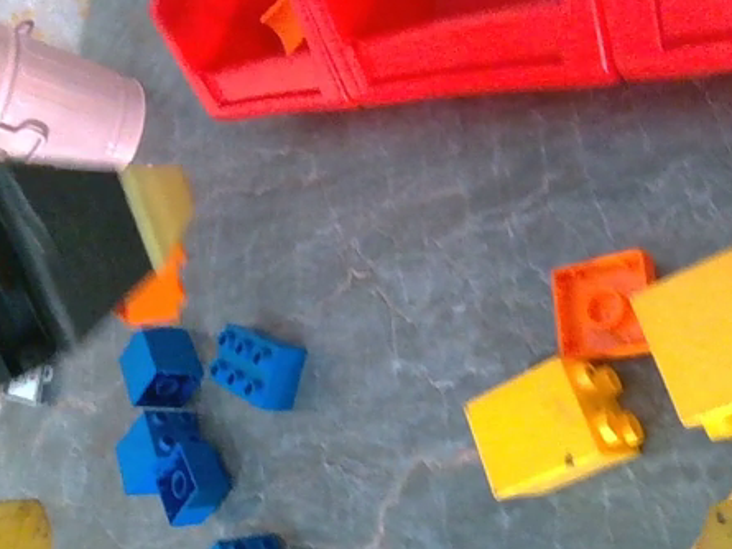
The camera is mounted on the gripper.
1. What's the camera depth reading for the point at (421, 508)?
Roughly 255 millimetres.
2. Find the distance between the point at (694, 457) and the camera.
It's about 190 millimetres away.
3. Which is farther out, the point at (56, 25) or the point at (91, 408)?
That's the point at (56, 25).
